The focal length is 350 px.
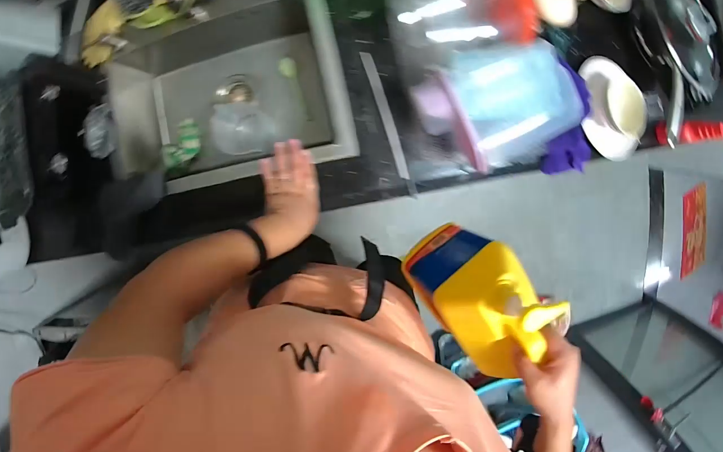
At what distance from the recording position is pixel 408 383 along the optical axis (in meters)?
0.26

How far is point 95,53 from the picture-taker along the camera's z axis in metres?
0.50

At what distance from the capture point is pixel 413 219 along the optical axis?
1396 mm

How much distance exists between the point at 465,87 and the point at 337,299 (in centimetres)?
39.1

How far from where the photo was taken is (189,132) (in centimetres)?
71.3

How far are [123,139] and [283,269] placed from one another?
1.622ft

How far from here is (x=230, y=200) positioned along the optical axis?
1.976 feet

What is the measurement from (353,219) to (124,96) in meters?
1.08

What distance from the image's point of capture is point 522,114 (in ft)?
1.70

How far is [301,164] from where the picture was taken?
58.0cm

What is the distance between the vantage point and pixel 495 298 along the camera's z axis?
0.36 m

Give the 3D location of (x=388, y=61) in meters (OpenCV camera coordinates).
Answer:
(0.056, -0.290, 0.564)

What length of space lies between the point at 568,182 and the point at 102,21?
1.81 meters

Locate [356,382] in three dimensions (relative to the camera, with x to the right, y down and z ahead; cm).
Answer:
(0.0, 10.0, 20.5)

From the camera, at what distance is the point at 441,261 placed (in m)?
0.49

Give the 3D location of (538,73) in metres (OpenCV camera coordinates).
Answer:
(0.321, -0.257, 0.507)
